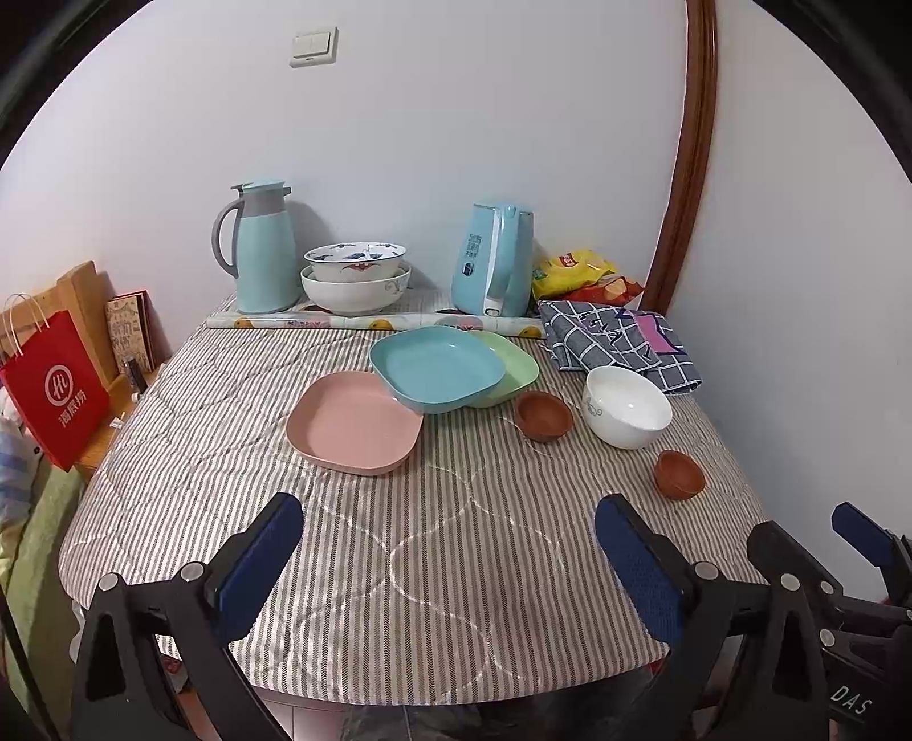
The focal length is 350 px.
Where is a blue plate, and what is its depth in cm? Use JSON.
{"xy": [435, 369], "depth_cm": 42.5}
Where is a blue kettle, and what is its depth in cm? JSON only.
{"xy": [264, 266], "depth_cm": 51.5}
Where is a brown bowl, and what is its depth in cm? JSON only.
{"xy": [679, 474], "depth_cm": 35.5}
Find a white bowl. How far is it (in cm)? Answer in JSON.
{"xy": [625, 407], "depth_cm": 43.1}
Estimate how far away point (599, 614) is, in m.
0.241
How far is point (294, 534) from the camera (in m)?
0.097
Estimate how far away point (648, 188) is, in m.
0.589
